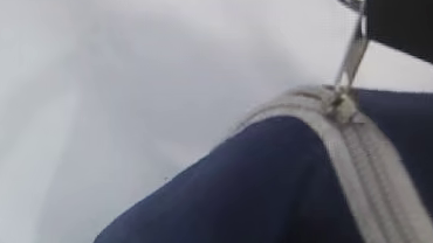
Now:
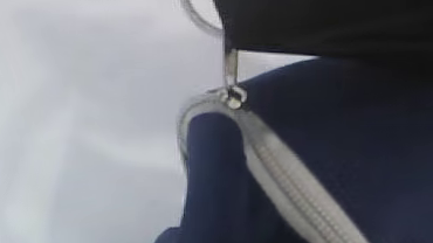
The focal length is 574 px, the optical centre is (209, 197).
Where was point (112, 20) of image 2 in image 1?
out of view
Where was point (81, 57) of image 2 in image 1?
[109, 1]
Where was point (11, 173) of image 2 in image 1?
[5, 109]
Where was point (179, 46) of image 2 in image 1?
[217, 15]
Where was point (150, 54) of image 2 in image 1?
[184, 16]
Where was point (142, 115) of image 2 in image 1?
[162, 79]
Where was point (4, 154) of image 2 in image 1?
[1, 86]
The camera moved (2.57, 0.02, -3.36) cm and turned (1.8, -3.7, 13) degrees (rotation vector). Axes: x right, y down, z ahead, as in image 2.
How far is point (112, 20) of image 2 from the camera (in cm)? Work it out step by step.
In image 1: out of view, so can't triangulate
Depth ≈ 42.4 cm
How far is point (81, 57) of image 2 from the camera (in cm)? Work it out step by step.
In image 1: (109, 1)
Lens distortion: small
Corrected for the turn = (109, 1) rotated by (-1.8, 3.7, -13) degrees = (109, 46)
Parallax in x = 109 − 81 = 28 px
Pixels from centre = 109 − 209 = -100 px
Depth = (focal length × move right − pixels from centre × move ahead) ÷ parallax = (574 × 2.57 − (-100) × (-3.36)) ÷ 28 = (1475.18 − 336) ÷ 28 = 1139.18 ÷ 28 = 40.7 cm
